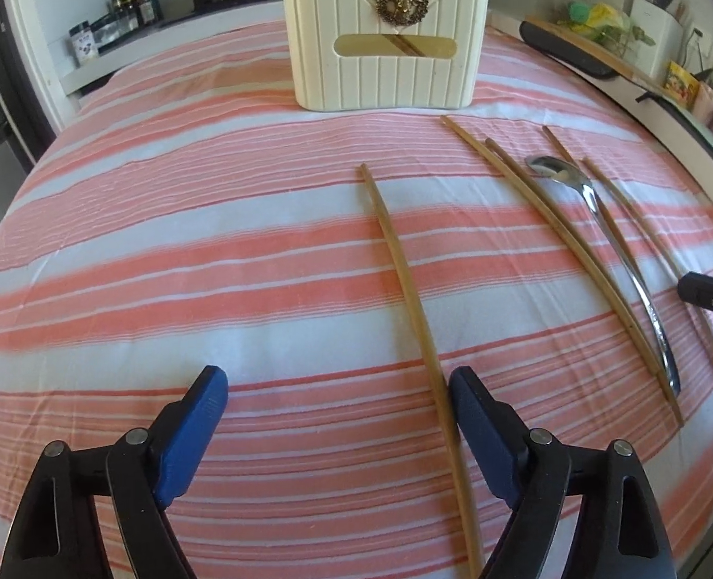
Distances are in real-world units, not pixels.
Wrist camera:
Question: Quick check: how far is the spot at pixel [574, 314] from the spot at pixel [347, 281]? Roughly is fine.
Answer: 0.11 m.

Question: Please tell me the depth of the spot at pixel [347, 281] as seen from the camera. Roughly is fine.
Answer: 0.14 m.

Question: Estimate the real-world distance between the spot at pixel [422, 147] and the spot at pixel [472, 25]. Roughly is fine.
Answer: 0.12 m.

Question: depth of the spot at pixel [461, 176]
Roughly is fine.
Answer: 0.18 m.

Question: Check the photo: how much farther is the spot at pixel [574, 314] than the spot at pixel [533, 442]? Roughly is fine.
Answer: 0.07 m.

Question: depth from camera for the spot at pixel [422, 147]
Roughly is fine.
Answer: 0.20 m.

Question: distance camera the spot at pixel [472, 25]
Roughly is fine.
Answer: 0.17 m.

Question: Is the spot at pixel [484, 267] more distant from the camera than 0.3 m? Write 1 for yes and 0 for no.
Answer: 0

